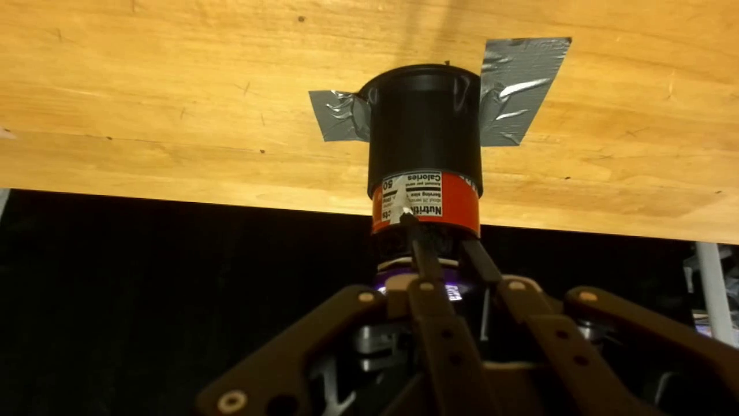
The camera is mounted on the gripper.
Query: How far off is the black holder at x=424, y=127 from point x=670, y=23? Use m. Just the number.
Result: 0.143
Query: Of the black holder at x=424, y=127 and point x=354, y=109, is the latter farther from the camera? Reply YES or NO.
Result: YES
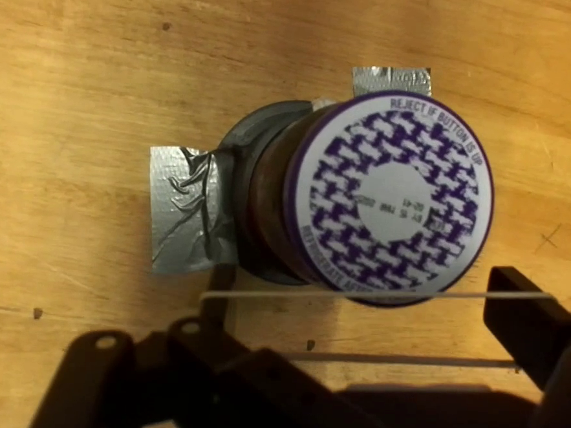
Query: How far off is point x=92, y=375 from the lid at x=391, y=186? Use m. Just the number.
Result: 0.095
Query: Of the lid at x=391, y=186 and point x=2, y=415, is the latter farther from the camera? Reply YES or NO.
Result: YES
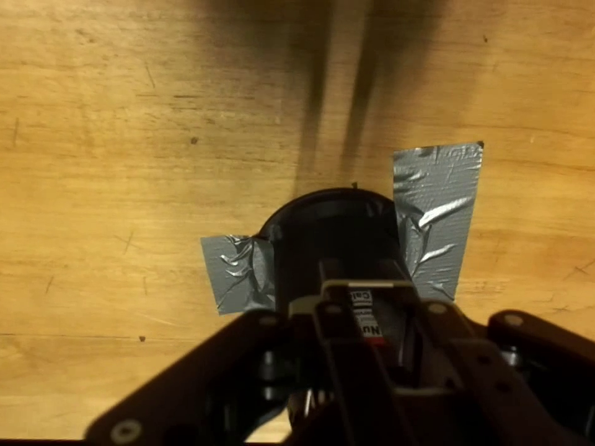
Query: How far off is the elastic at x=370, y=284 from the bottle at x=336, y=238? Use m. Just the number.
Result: 0.082
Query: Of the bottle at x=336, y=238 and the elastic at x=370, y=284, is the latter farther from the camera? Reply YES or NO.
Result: NO
